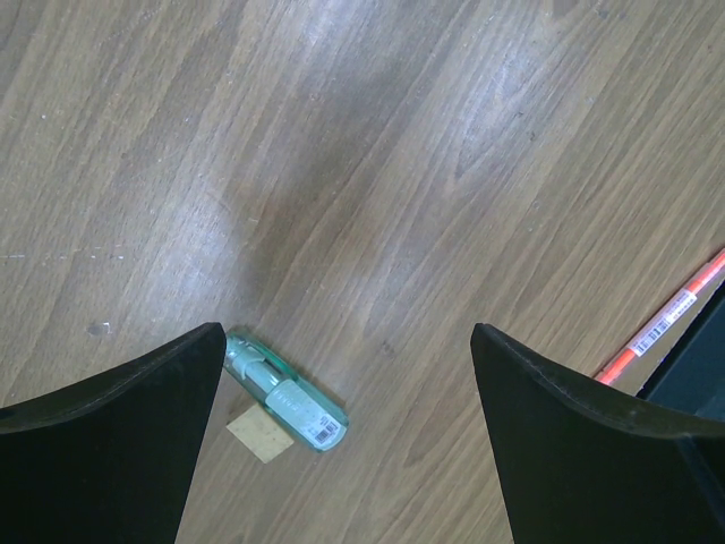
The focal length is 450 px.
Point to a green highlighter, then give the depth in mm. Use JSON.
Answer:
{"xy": [284, 391], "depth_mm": 235}

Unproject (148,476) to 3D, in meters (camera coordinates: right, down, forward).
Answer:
(-0.049, 0.045, 0.099)

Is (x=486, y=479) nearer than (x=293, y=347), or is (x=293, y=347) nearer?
(x=293, y=347)

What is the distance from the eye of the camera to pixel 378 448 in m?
0.269

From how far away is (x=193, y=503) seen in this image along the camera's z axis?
10.24 inches

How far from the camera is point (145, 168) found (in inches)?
8.23

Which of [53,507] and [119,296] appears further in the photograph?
[119,296]

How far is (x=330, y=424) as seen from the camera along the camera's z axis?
244 millimetres

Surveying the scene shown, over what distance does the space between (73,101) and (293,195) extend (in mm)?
106

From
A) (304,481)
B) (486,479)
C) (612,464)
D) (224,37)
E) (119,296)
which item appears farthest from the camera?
(486,479)

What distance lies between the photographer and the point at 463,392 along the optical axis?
0.267 m

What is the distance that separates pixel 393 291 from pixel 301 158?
85 millimetres

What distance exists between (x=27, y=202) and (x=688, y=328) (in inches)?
14.93

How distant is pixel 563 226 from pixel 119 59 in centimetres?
23.8

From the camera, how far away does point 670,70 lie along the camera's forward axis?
0.768 ft

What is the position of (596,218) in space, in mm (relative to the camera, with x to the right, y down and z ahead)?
(131, -34, 250)

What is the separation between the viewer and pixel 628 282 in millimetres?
264

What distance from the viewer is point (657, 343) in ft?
0.912

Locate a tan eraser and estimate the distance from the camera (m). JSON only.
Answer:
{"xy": [261, 436], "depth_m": 0.241}
